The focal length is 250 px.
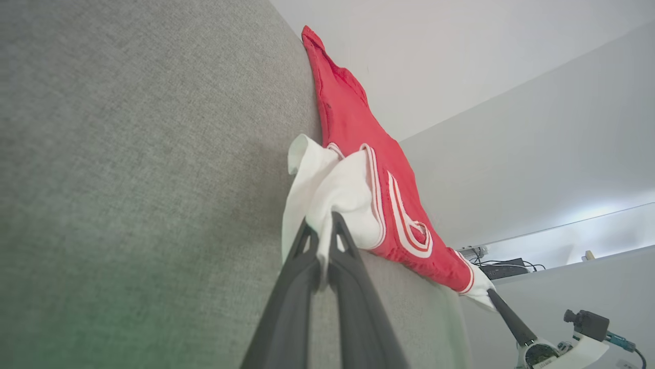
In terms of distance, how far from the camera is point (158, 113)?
131 millimetres

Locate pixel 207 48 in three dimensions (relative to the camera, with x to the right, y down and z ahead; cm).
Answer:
(-8.6, -9.2, 17.9)

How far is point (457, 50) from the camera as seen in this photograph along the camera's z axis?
0.525 m

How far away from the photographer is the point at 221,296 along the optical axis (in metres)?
0.126

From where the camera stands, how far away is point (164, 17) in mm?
160

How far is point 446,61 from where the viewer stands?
547 millimetres

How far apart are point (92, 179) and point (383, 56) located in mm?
556

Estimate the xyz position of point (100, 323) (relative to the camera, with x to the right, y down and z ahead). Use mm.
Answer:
(-84, 55, 88)

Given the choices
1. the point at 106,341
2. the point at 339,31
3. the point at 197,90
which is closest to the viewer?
the point at 106,341

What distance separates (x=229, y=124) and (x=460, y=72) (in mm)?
583

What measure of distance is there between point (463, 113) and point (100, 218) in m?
0.747

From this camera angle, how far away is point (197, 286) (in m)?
0.119

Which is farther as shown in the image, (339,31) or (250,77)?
(339,31)

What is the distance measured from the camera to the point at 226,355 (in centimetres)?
12.0

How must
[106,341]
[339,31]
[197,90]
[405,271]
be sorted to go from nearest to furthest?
[106,341], [197,90], [405,271], [339,31]

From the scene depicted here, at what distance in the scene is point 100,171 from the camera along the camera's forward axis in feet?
0.338

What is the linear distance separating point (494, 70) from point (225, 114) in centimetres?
63.1

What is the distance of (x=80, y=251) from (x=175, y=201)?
0.135ft

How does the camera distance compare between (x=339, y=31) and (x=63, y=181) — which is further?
(x=339, y=31)

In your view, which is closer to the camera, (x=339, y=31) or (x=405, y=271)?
(x=405, y=271)

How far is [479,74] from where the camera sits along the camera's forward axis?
1.865 feet

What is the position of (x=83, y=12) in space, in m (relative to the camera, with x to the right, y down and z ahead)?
(-0.124, -0.083, 0.119)
